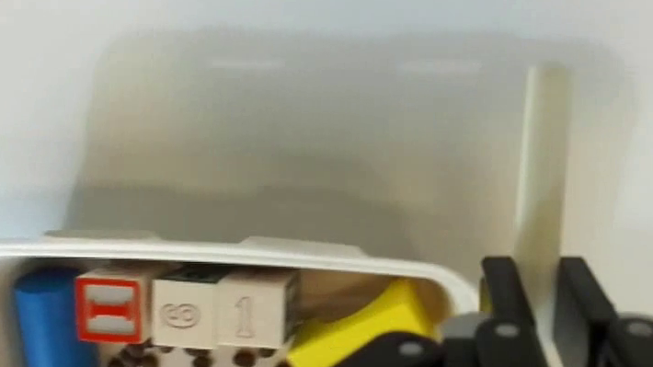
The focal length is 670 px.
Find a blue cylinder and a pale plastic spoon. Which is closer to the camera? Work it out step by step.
Blue cylinder: pixel (56, 338), depth ≈ 32.2 cm
Pale plastic spoon: pixel (545, 154), depth ≈ 16.3 cm
Depths: 16.3 < 32.2
Answer: pale plastic spoon
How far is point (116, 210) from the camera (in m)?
0.32
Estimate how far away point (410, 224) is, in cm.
31.6
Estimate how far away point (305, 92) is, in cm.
29.7
